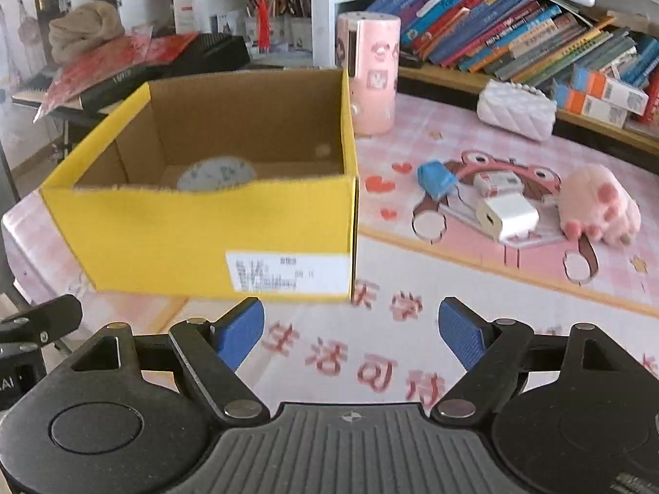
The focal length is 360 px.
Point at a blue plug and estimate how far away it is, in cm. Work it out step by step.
Location: (436, 178)
Edge pixels: (424, 191), (446, 167)
Span in the image = √((446 − 424)² + (191 − 167)²) = 33 px
Actual span ≈ 3.6 cm
Distance = focal length × actual span ÷ span in the image = 360 × 3.6 ÷ 33 = 39.3 cm
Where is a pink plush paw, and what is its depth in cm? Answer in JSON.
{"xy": [601, 202], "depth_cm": 29.7}
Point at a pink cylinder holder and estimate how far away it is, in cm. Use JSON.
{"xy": [370, 74], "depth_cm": 43.2}
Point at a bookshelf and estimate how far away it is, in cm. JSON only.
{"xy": [533, 35], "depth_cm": 53.2}
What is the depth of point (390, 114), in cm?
48.6
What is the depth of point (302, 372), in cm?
23.2
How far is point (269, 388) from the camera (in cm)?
22.2
